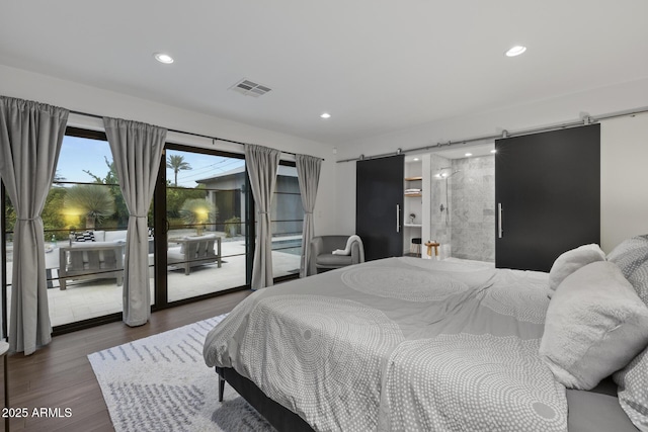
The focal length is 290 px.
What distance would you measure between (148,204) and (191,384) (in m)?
2.10

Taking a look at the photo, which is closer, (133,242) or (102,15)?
(102,15)

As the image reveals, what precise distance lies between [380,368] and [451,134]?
3849mm

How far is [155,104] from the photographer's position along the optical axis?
3.44m

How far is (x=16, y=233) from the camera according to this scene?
2.56m

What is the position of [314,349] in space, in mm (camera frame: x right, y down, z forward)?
(-45, 618, 1333)

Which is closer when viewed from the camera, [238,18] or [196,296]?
[238,18]

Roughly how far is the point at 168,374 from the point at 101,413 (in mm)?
443

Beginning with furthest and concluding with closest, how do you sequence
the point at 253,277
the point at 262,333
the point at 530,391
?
the point at 253,277
the point at 262,333
the point at 530,391

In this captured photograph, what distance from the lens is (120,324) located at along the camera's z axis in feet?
10.5

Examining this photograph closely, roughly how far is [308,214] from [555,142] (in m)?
3.58

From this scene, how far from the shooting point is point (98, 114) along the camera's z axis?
3031mm

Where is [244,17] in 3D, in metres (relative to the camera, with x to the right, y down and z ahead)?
(-0.54, -1.34, 1.95)

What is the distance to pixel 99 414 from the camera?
1825mm

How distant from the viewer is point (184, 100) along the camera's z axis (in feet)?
11.1

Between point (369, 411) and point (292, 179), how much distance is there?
446 cm

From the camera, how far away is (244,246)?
181 inches

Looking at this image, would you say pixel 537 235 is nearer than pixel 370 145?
Yes

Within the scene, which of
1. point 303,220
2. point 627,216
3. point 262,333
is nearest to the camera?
point 262,333

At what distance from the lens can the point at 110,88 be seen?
3039 mm

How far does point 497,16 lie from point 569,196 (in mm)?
2352

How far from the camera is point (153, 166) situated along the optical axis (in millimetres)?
3352

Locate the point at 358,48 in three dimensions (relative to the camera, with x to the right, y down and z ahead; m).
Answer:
(0.28, -1.35, 2.31)
